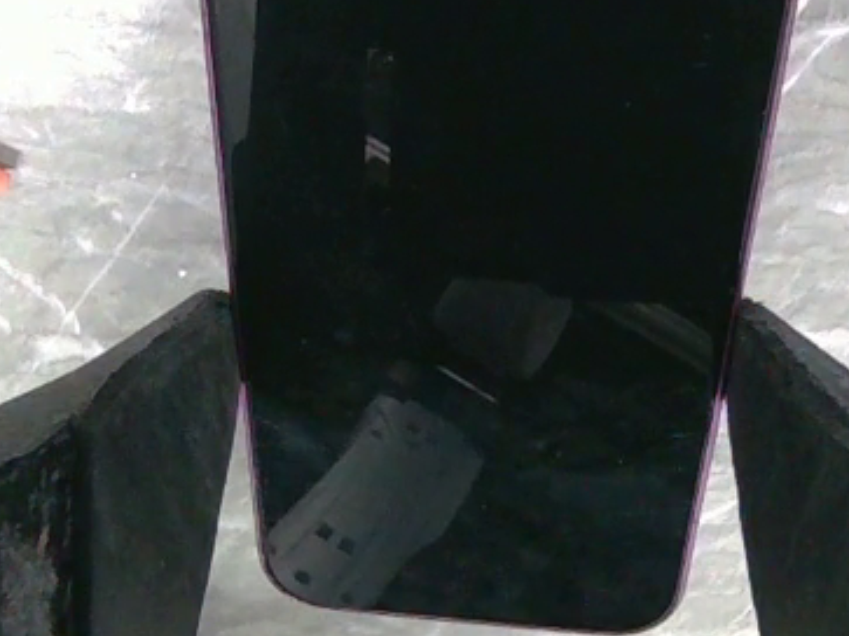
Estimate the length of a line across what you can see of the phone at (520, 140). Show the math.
True span: about 6.9 cm
Opposite edges: (217, 119), (763, 157)
Apparent span = sqrt((763 - 217)^2 + (157 - 119)^2) = 547 px
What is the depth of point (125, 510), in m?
0.10
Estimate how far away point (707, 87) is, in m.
0.12
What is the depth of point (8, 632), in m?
0.08
